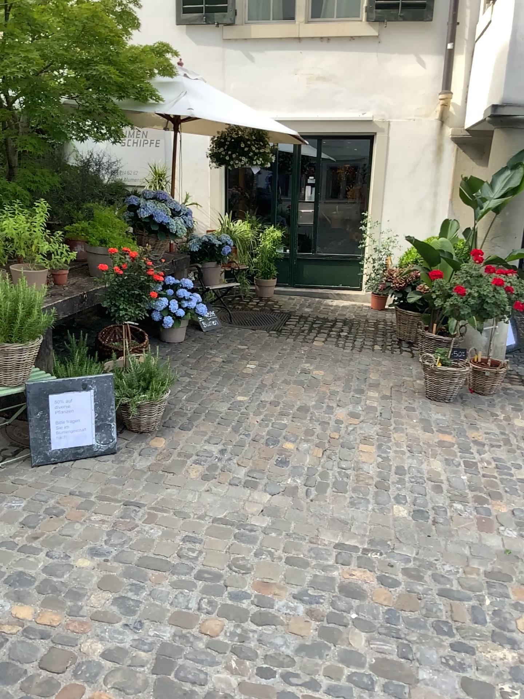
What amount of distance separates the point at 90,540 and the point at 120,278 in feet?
5.62

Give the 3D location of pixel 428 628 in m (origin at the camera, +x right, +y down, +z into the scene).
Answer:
(0.61, 1.04, 2.12)

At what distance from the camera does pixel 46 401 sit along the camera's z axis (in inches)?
121

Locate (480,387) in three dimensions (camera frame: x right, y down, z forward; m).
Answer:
(1.73, 0.36, 4.59)

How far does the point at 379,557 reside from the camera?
8.27 ft

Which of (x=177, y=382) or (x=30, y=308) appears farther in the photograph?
(x=177, y=382)

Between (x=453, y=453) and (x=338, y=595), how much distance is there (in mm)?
1602

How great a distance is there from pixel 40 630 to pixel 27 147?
293 cm

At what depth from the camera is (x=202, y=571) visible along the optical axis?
7.63 feet

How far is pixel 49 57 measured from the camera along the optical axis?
3.36m

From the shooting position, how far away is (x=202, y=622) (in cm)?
205

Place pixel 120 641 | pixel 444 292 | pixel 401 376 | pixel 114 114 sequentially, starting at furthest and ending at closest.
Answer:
pixel 401 376 → pixel 444 292 → pixel 114 114 → pixel 120 641

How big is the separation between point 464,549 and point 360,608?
71 cm

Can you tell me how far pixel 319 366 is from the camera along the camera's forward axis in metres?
4.93

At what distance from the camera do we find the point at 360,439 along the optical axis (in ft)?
12.0

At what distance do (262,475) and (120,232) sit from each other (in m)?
2.18

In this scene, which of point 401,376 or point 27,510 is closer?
point 27,510

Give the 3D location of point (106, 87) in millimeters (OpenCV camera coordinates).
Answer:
(-979, -1612, 3682)

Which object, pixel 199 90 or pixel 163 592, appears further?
pixel 199 90

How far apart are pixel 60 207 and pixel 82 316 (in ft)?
3.45

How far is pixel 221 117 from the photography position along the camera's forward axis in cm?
490

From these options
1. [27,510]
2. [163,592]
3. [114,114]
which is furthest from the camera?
[114,114]

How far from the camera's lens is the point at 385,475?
326 centimetres
